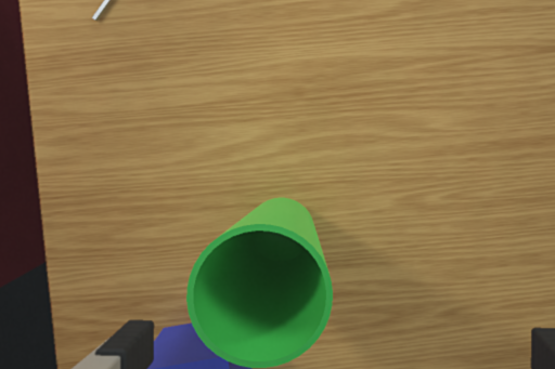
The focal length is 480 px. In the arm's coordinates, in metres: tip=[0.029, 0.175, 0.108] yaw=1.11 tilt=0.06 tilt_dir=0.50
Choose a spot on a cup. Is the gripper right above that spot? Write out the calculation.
Cup: at (262, 287)
Spot straight below the gripper: (329, 202)
Offset right in the picture ≈ -0.040 m
Offset up in the picture ≈ -0.042 m
Picture right, in the arm's axes = (cos(yaw), sin(yaw)) = (cos(1.11), sin(1.11)) = (0.445, 0.896)
Picture up, in the arm's axes = (-sin(yaw), cos(yaw)) = (-0.896, 0.445)
Move = offset right × picture right + offset up × picture up = -0.040 × (0.445, 0.896) + (-0.042) × (-0.896, 0.445) = (0.020, -0.055) m
Goal = tip + move = (0.029, 0.175) + (0.020, -0.055) = (0.049, 0.120) m
Distance to move = √(0.020² + (-0.055)²) = 0.059 m
Lined up (within 0.02 m)? 0.059 ≥ 0.02, so no
